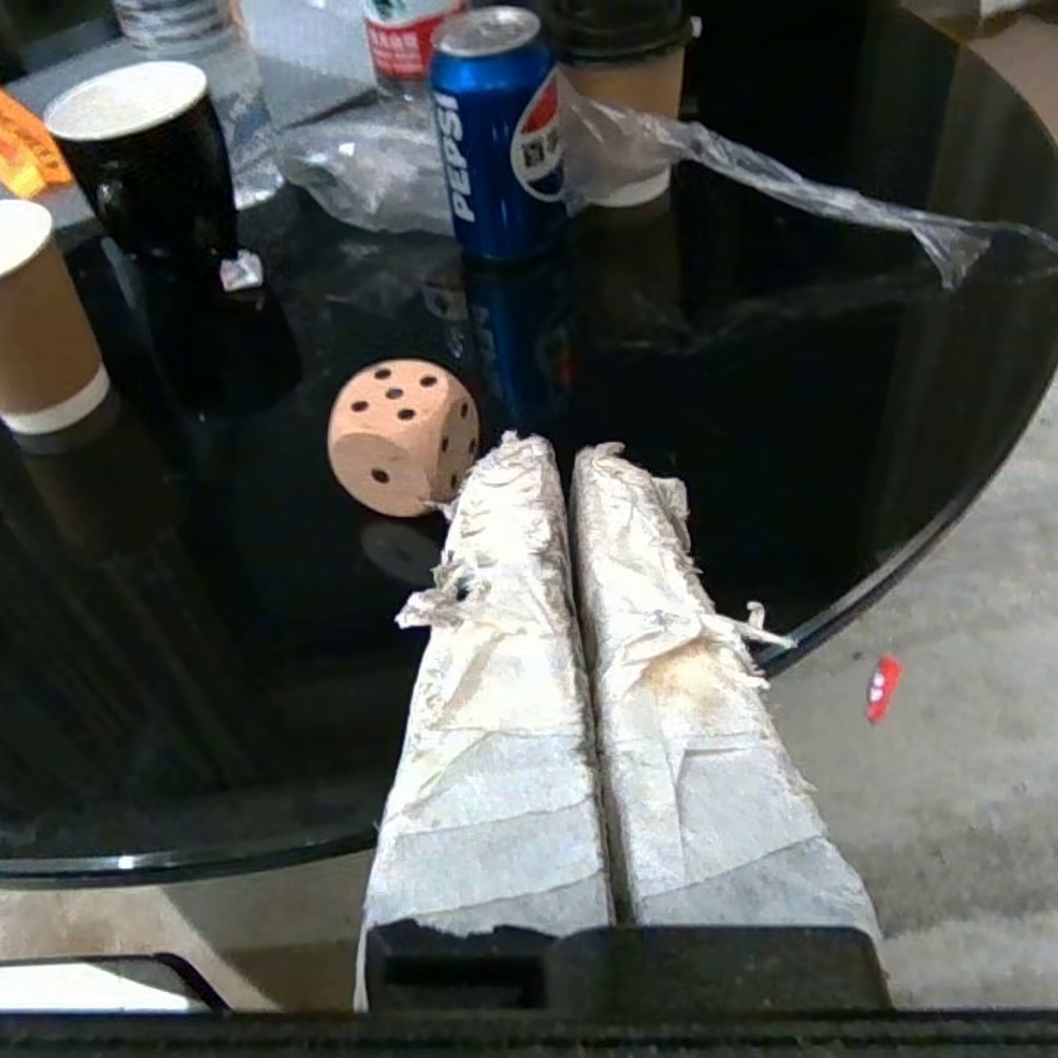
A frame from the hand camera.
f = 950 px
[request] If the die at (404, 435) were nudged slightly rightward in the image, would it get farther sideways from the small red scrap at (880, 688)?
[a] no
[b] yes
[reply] a
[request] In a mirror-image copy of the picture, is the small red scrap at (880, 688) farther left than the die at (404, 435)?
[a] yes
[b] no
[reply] a
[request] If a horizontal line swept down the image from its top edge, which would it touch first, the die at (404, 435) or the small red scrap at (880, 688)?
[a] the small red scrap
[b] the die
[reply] b
